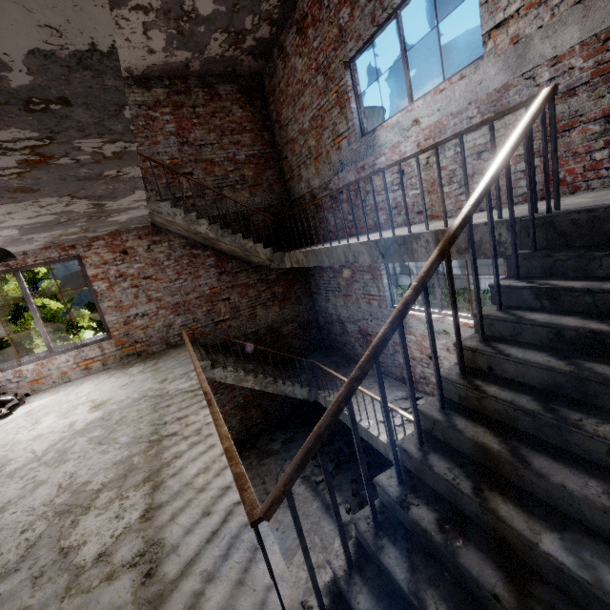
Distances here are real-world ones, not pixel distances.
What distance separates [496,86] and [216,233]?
5.00 m

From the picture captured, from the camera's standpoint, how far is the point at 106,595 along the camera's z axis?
2.11 metres

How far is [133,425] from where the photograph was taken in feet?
14.6

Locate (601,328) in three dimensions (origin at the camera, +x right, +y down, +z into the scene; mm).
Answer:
(1414, 111, 1452)

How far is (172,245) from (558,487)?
28.2 feet

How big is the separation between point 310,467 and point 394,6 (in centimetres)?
919

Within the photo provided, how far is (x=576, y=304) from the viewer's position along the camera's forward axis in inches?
66.2

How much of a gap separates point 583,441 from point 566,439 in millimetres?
67

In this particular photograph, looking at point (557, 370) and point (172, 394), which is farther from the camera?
point (172, 394)

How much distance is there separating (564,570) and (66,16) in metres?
2.97

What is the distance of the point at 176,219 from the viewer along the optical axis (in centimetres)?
593

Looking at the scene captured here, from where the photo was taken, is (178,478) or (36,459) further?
(36,459)

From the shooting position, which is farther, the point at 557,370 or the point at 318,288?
the point at 318,288

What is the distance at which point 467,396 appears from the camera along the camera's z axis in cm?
178

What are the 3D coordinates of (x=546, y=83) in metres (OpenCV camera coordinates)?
(2.55, -2.34, 3.22)

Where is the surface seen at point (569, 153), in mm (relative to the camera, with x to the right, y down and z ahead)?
(2796, -1597, 3225)

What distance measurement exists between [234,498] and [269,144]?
8.99 m

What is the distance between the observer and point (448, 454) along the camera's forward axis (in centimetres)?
168

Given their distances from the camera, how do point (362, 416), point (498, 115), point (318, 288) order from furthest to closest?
point (318, 288)
point (362, 416)
point (498, 115)

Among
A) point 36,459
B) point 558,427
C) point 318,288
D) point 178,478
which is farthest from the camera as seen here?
point 318,288

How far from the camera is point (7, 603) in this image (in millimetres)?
2219

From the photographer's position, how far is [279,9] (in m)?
6.39

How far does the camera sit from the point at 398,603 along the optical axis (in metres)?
1.44
